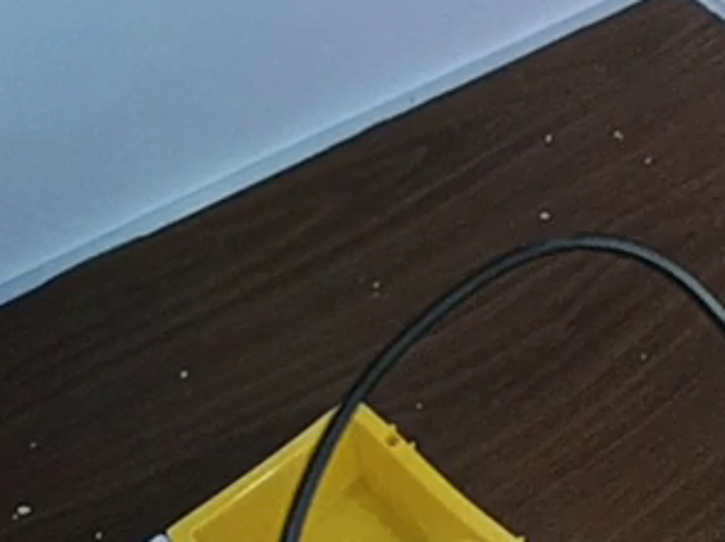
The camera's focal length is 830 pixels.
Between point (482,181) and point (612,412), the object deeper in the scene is point (482,181).
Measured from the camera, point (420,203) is 62.1 cm away.
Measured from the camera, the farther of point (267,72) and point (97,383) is point (267,72).
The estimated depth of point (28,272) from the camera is 60.9 cm.
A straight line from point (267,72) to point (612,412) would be 35.8 cm long.
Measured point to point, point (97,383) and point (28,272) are 13.2 cm apart.
